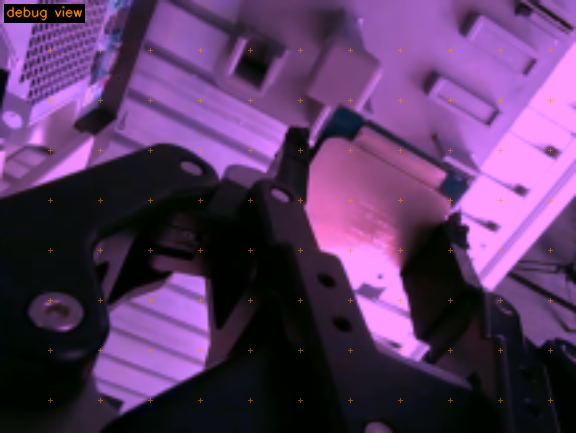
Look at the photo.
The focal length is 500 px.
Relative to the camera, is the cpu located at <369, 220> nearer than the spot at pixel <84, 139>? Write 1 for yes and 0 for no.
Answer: 1
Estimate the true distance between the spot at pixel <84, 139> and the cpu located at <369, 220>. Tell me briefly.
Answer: About 26.1 cm, straight-line.
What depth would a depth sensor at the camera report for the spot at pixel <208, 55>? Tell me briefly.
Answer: The spot at pixel <208, 55> sits about 37.4 cm away.
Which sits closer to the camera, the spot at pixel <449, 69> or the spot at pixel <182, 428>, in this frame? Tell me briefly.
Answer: The spot at pixel <182, 428>, by the look of it.
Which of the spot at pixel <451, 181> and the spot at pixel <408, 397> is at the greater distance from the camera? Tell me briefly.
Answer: Probably the spot at pixel <451, 181>.
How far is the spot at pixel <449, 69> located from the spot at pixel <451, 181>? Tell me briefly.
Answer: Straight line: 25.0 cm.
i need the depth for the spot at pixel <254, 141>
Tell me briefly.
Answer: About 40.3 cm from the camera.
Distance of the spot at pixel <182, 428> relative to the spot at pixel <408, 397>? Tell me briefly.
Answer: approx 3.6 cm
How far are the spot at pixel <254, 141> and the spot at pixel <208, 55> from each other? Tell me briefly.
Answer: It's about 7.2 cm.
